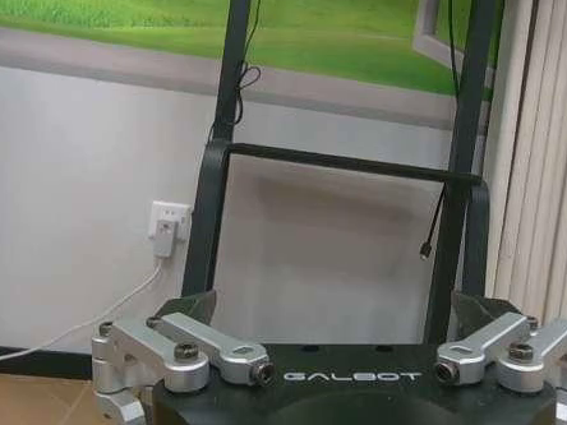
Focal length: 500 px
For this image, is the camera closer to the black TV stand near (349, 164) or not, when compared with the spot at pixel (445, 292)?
yes
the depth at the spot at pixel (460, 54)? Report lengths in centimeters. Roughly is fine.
116 centimeters
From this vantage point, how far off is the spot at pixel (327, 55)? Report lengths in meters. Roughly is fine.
1.15 meters
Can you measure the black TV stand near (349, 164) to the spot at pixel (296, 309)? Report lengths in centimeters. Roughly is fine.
47 centimeters
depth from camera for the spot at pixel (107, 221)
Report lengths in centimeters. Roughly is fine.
117 centimeters
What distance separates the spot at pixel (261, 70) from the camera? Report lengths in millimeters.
1143 millimeters
